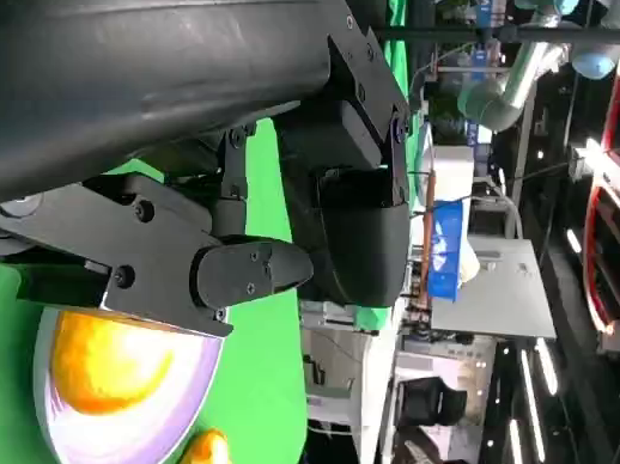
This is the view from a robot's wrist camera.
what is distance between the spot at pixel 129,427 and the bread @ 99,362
Around 0.13 metres

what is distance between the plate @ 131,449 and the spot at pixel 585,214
Around 5.76 metres

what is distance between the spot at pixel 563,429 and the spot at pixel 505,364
Around 0.98 metres

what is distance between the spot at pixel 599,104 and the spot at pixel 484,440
Around 4.06 metres

